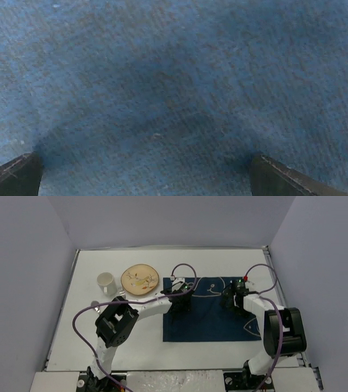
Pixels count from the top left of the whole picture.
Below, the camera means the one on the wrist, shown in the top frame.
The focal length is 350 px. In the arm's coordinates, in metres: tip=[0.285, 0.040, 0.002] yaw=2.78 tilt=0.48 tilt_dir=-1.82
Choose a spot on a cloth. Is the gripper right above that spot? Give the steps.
Cloth: at (146, 78)
Spot straight below the gripper: (142, 160)
Error right in the picture ≈ 0.002 m
Error up in the picture ≈ 0.036 m
Picture right, in the arm's axes = (cos(yaw), sin(yaw)) = (cos(2.78), sin(2.78)) = (-0.935, 0.354)
Picture up, in the arm's axes = (-sin(yaw), cos(yaw)) = (-0.354, -0.935)
Move = error right * picture right + error up * picture up = 0.002 * (-0.935, 0.354) + 0.036 * (-0.354, -0.935) = (-0.015, -0.033) m
Goal = tip + move = (0.285, 0.040) + (-0.015, -0.033) = (0.270, 0.007) m
Distance to move = sqrt((-0.015)^2 + (-0.033)^2) = 0.036 m
Lined up (within 0.02 m)? 0.036 >= 0.02, so no
